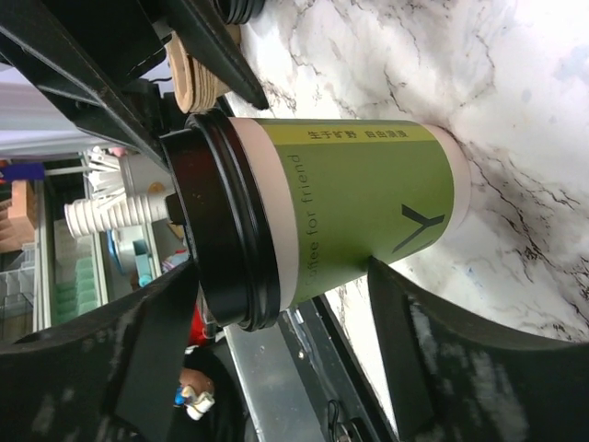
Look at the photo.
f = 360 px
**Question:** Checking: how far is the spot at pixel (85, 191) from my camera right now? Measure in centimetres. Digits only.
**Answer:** 283.7

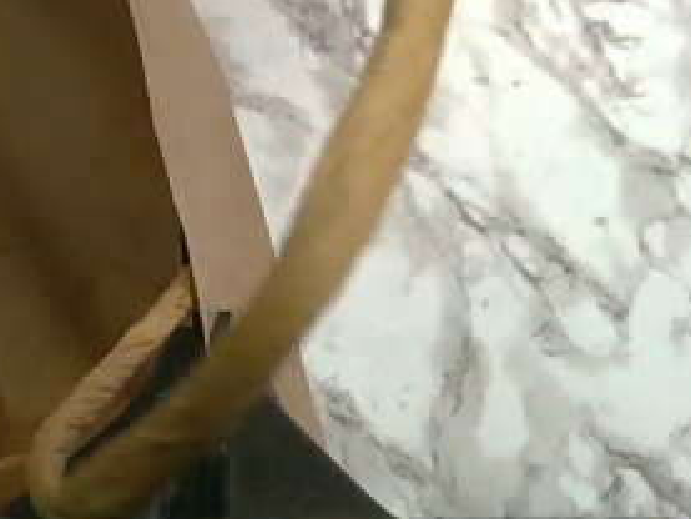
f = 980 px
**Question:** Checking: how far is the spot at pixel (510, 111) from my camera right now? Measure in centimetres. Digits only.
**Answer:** 53.6

